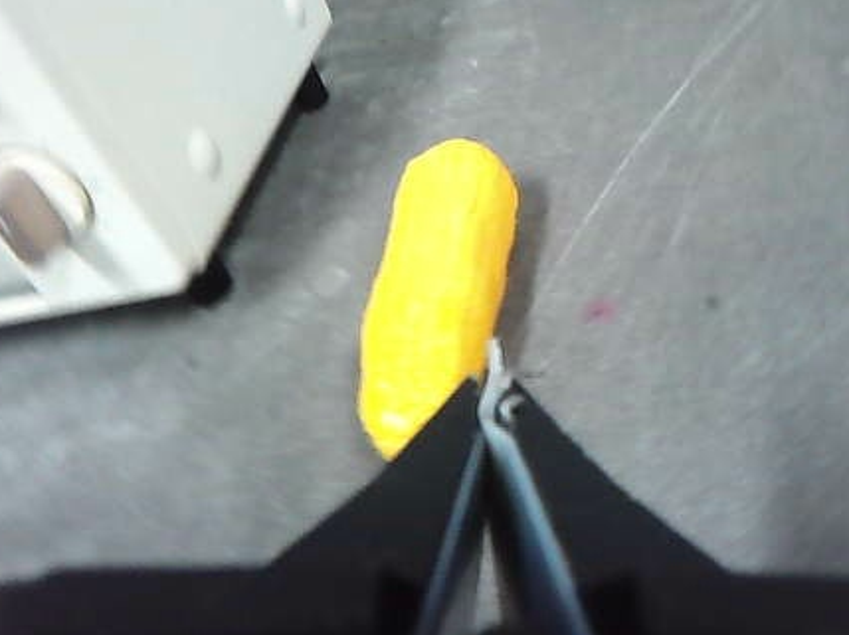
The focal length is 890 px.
Quick one: fingertip distance to the corn seen at (434, 291)? Tell me briefly.
Answer: The gap between the jaw tips and the corn seen at (434, 291) is about 0.140m.
